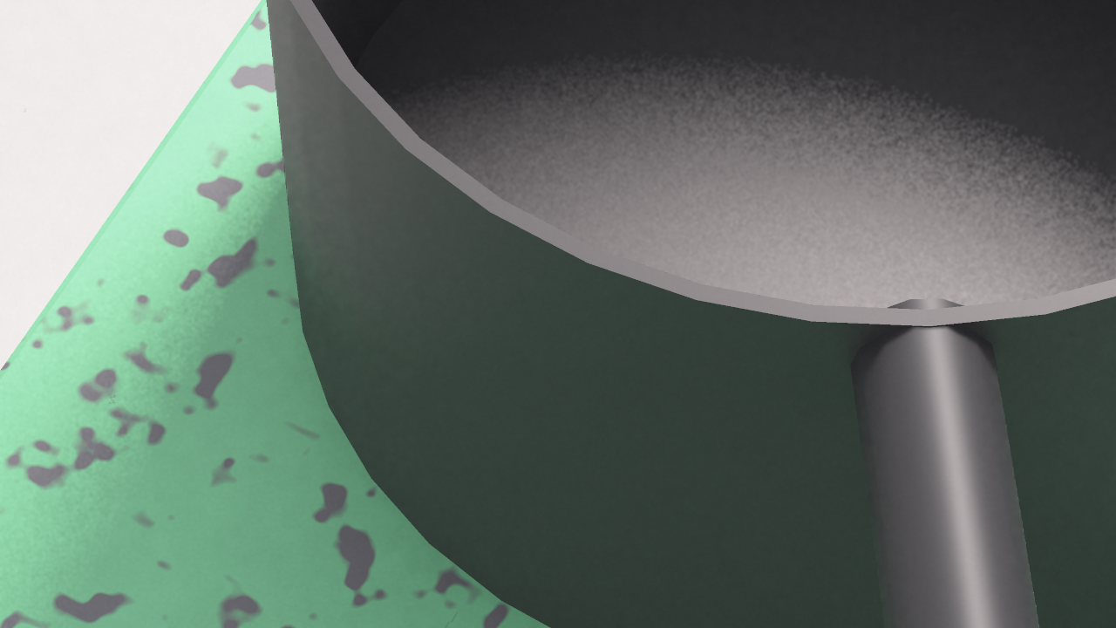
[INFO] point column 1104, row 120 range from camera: 84.2 centimeters
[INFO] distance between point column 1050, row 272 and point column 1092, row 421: 11.3 centimeters
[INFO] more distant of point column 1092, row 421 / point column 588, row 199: Point column 588, row 199
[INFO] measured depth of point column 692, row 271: 82.1 centimeters
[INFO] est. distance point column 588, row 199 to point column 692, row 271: 2.4 centimeters
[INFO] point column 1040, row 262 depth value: 82.4 centimeters
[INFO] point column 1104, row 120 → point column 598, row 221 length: 9.6 centimeters
